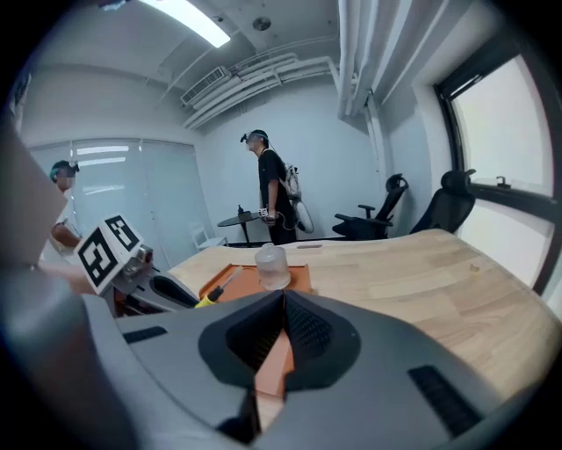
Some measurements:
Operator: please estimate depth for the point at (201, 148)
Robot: Depth: 229.5 cm.
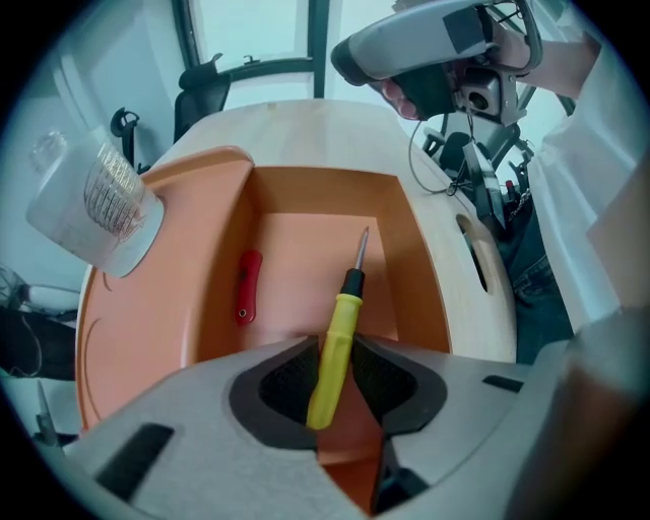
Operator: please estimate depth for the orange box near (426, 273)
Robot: Depth: 9.1 cm.
